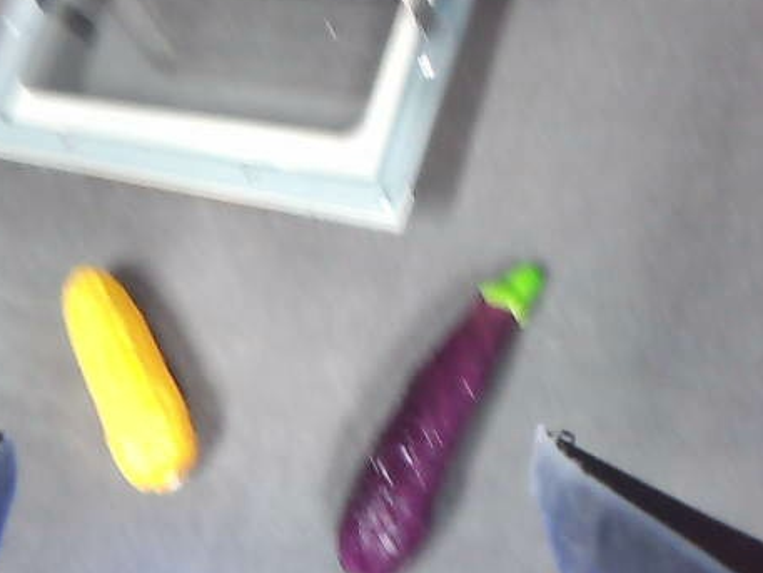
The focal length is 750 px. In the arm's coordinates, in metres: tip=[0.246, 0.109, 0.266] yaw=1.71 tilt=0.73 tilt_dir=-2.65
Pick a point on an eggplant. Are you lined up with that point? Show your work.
Eggplant: at (434, 425)
Where the gripper would land if it went straight down: (428, 512)
Error right in the picture: about 0.005 m
Error up in the picture: about 0.039 m
Picture right, in the arm's axes = (cos(yaw), sin(yaw)) = (cos(1.71), sin(1.71)) = (-0.139, 0.990)
Picture up, in the arm's axes = (-sin(yaw), cos(yaw)) = (-0.990, -0.139)
Move = error right * picture right + error up * picture up = 0.005 * (-0.139, 0.990) + 0.039 * (-0.990, -0.139) = (-0.039, 0.000) m
Goal = tip + move = (0.246, 0.109) + (-0.039, 0.000) = (0.207, 0.109) m
Length of the move = sqrt((-0.039)^2 + 0.000^2) = 0.039 m
Lined up (within 0.02 m)? 0.039 >= 0.02, so no
